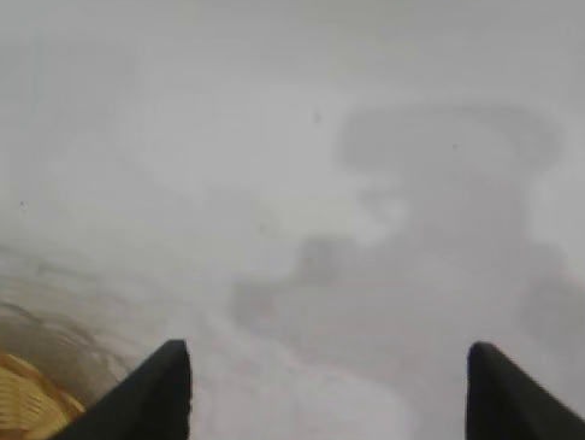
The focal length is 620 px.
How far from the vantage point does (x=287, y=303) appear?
0.275 m

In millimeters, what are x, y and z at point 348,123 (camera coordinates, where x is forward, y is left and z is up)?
(269, -25, 42)

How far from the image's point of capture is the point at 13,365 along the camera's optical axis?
263mm

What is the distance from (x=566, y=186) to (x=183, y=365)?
0.190 m

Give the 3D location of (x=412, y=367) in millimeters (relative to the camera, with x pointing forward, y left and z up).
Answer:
(261, -51, -63)

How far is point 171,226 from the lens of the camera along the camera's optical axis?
289mm

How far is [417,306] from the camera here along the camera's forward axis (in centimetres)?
26.0

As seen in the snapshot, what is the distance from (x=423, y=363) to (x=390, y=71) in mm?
126

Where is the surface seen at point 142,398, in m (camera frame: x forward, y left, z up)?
(0.097, 0.023, -0.027)

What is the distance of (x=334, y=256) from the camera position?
270 mm

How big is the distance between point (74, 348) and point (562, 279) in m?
0.222

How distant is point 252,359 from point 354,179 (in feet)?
0.305

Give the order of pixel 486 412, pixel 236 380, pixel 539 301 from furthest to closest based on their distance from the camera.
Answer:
pixel 236 380 → pixel 539 301 → pixel 486 412

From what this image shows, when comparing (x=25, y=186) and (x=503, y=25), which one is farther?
(x=25, y=186)

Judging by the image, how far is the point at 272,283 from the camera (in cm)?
27.6

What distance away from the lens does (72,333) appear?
0.984 feet

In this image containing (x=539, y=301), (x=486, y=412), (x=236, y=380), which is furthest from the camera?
(x=236, y=380)

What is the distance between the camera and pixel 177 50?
11.39 inches

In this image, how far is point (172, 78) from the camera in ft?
0.951

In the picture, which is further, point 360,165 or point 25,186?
point 25,186

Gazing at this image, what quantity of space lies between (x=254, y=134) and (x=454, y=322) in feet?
0.395

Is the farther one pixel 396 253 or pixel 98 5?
pixel 98 5

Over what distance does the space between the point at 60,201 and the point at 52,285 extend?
0.130 feet
